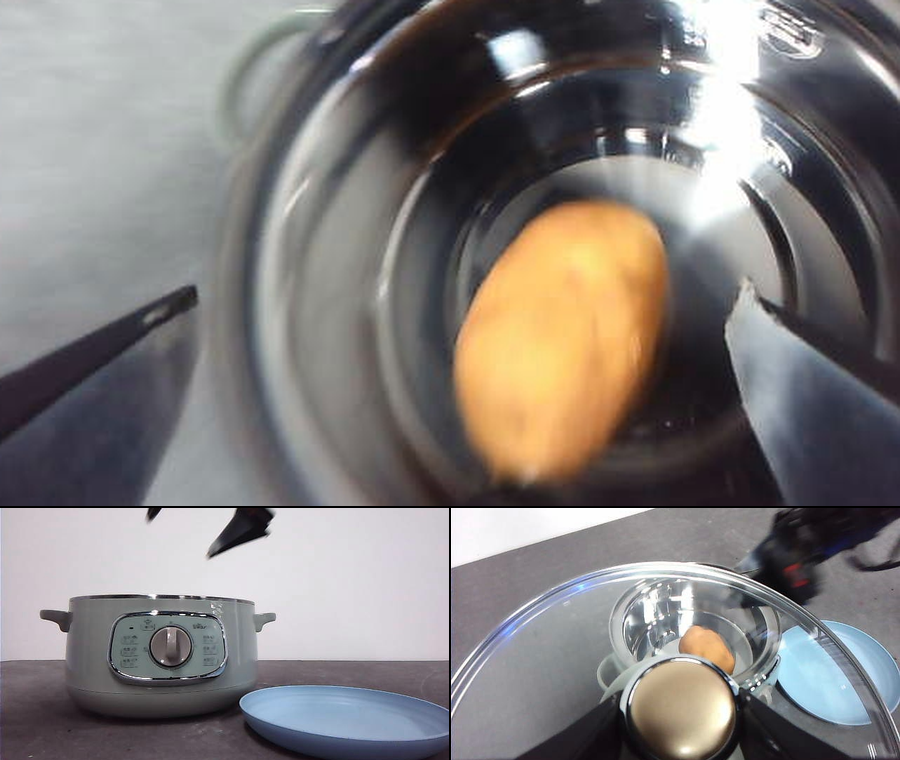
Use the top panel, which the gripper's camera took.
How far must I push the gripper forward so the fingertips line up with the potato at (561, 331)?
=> about 80mm
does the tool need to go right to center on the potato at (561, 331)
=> yes
